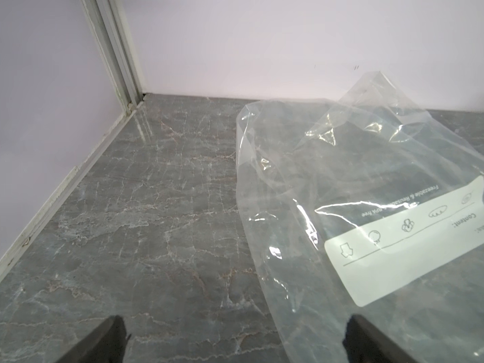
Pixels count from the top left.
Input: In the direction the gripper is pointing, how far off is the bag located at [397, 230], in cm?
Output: 12.3
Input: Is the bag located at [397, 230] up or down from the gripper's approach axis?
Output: down
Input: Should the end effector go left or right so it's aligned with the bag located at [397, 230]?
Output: right
